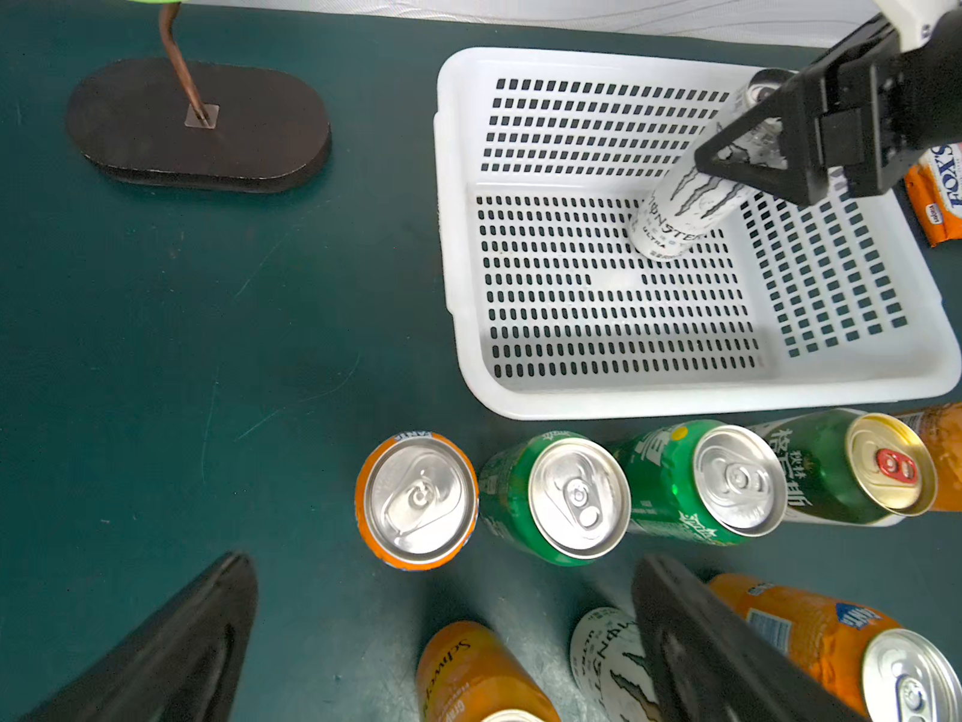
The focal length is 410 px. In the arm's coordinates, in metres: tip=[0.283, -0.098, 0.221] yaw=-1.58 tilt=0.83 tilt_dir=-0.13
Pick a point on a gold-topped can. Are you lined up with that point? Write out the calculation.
Gold-topped can: pixel (858, 464)
Going straight down, the gripper lands at: (419, 544)
Error right in the image ≈ 0.250 m
Error up in the image ≈ 0.034 m
Image right, in the arm's axes = (cos(yaw), sin(yaw)) = (cos(-1.58), sin(-1.58)) = (-0.009, -1.000)
Image up, in the arm's axes = (-sin(yaw), cos(yaw)) = (1.000, -0.009)
Move = error right × image right + error up × image up = 0.250 × (-0.009, -1.000) + 0.034 × (1.000, -0.009) = (0.032, -0.250) m
Goal = tip + move = (0.283, -0.098) + (0.032, -0.250) = (0.315, -0.348) m
Distance to move = √(0.032² + (-0.250)²) = 0.252 m
Lined up (within 0.02 m)? 0.252 ≥ 0.02, so no
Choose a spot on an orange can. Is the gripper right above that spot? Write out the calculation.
Orange can: pixel (473, 685)
Going straight down, the gripper lands at: (419, 544)
Error right in the image ≈ 0.027 m
Error up in the image ≈ -0.058 m
Image right, in the arm's axes = (cos(yaw), sin(yaw)) = (cos(-1.58), sin(-1.58)) = (-0.009, -1.000)
Image up, in the arm's axes = (-sin(yaw), cos(yaw)) = (1.000, -0.009)
Move = error right × image right + error up × image up = 0.027 × (-0.009, -1.000) + (-0.058) × (1.000, -0.009) = (-0.058, -0.026) m
Goal = tip + move = (0.283, -0.098) + (-0.058, -0.026) = (0.225, -0.124) m
Distance to move = √((-0.058)² + (-0.026)²) = 0.064 m
Lined up (within 0.02 m)? 0.064 ≥ 0.02, so no
